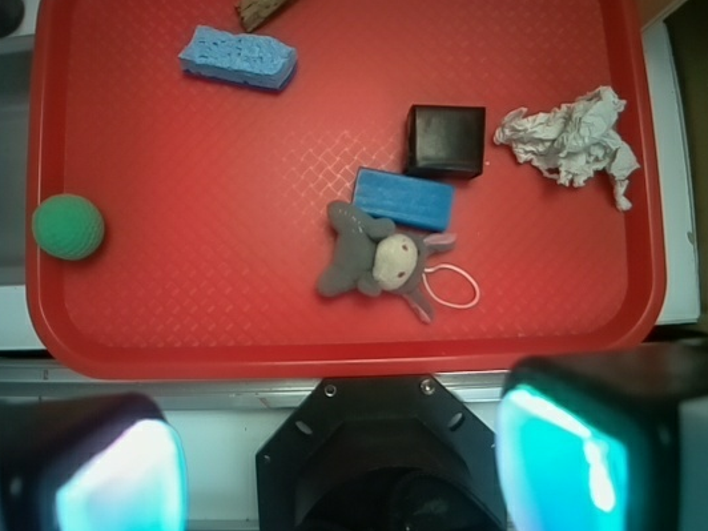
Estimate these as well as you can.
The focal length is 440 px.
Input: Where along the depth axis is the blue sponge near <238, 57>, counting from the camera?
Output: Somewhere near 10.4 inches.
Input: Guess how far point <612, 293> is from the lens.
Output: Estimated at 11.0 inches.
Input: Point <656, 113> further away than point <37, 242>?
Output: yes
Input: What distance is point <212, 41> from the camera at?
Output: About 10.4 inches from the camera.
